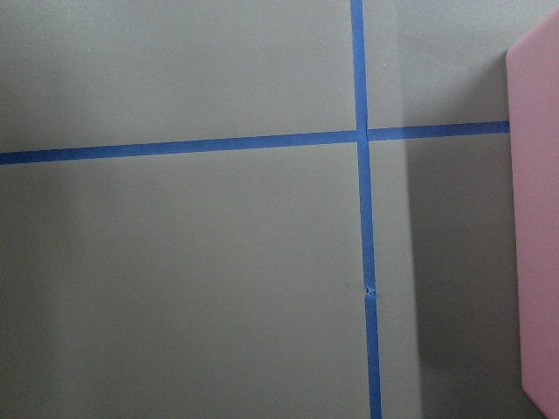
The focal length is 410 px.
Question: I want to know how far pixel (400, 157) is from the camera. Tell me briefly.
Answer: Around 13 inches.

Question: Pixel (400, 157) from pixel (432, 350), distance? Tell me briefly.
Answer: It's about 7 inches.

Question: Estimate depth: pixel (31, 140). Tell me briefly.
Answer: It's roughly 14 inches from the lens.

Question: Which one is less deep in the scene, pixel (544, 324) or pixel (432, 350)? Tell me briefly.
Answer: Pixel (544, 324) is closer to the camera.

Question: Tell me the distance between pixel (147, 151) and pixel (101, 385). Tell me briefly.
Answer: 8 inches or so.

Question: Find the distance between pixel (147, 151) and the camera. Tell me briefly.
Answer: Estimated at 14 inches.

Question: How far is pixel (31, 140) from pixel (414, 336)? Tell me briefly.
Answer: My estimate is 15 inches.

